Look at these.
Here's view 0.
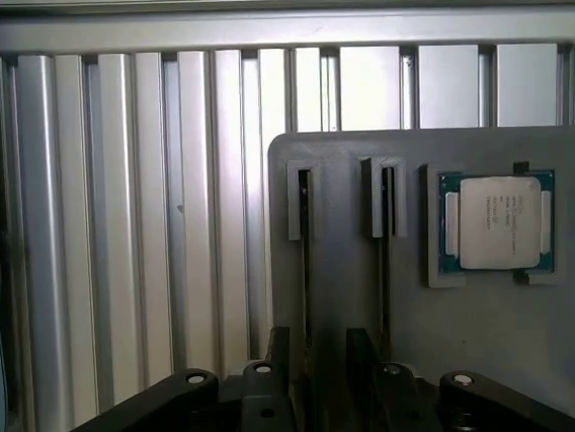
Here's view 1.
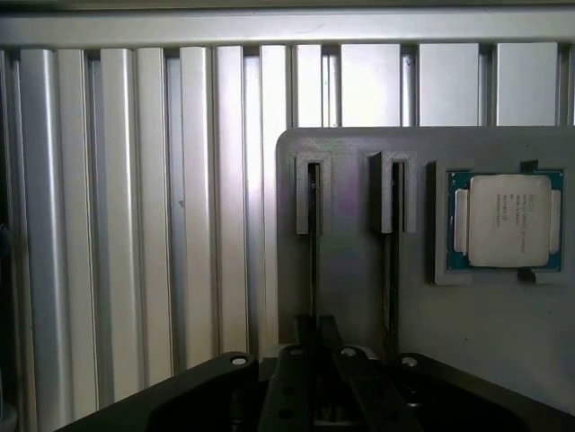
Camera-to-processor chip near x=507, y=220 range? around 0.156 m
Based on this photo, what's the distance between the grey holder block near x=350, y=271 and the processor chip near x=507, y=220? around 0.074 m
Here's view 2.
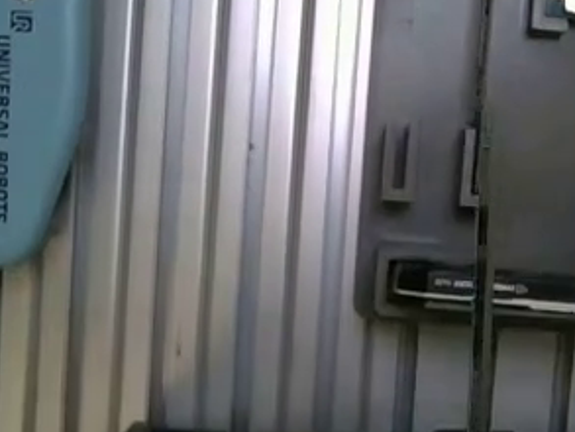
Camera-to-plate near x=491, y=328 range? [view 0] around 0.196 m
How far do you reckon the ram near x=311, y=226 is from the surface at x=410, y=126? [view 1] around 0.075 m
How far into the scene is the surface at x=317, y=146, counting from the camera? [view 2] around 0.378 m
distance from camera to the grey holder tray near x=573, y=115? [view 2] around 0.356 m
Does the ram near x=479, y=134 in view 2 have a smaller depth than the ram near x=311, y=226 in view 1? no
